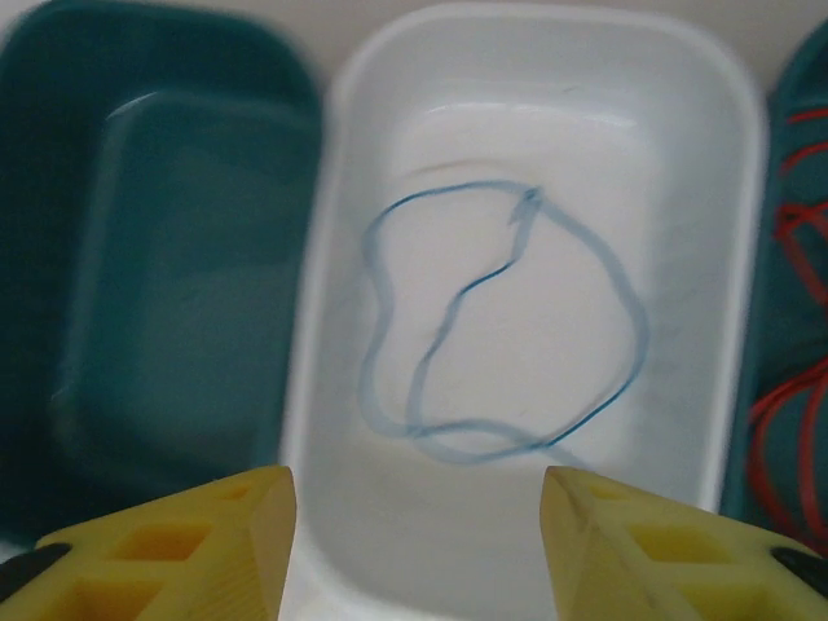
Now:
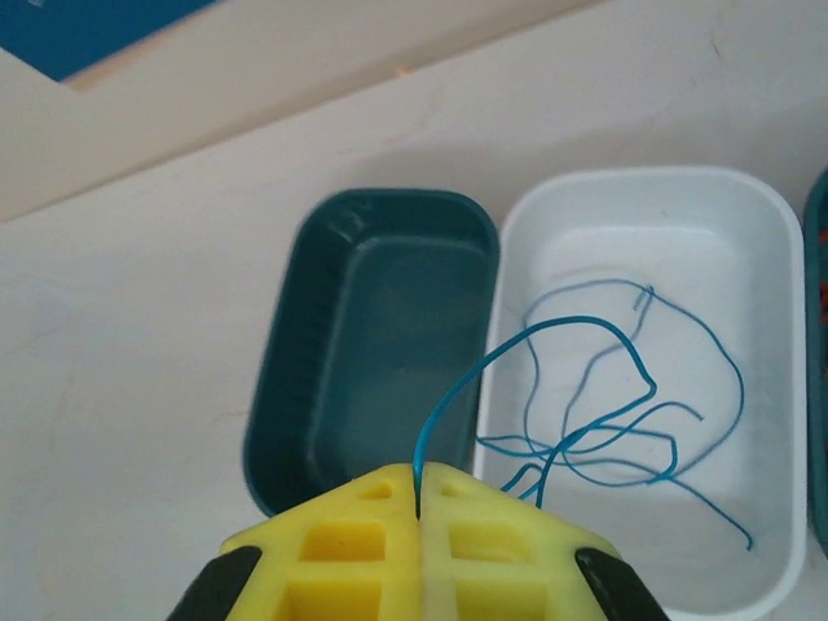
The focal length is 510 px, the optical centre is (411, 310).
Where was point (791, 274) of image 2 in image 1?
[740, 196]
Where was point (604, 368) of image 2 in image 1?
[474, 305]
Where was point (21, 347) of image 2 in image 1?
out of view
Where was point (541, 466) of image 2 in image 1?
[385, 434]
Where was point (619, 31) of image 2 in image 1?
out of view
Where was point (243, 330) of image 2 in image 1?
out of view
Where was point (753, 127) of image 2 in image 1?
out of view
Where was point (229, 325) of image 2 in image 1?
out of view
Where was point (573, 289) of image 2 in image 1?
[439, 192]
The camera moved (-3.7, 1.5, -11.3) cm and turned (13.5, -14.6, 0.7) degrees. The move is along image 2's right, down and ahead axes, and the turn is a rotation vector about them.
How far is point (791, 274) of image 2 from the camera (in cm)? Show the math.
Same point in image 1: (740, 196)
Lens distortion: small
Corrected for the turn = (740, 196) rotated by (-13.5, 14.6, -0.7) degrees = (950, 301)
Disparity in x = 950 − 791 = 159 px
Pixels from centre = 950 − 411 = 539 px
Depth = (focal length × move right − pixels from centre × move ahead) ÷ disparity = (510 × (-3.7) − 539 × (-11.3)) ÷ 159 = (-1887 − (-6090.7)) ÷ 159 = 4203.7 ÷ 159 = 26.4 cm
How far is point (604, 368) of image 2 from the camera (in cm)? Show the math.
Same point in image 1: (474, 305)
Lens distortion: small
Corrected for the turn = (474, 305) rotated by (-13.5, 14.6, -0.7) degrees = (618, 430)
Disparity in y = 430 − 368 = 62 px
Pixels from centre = 430 − 310 = 120 px
Depth = (focal length × move down − pixels from centre × move ahead) ÷ disparity = (510 × 1.5 − 120 × (-11.3)) ÷ 62 = (765 − (-1356)) ÷ 62 = 2121 ÷ 62 = 34.2 cm
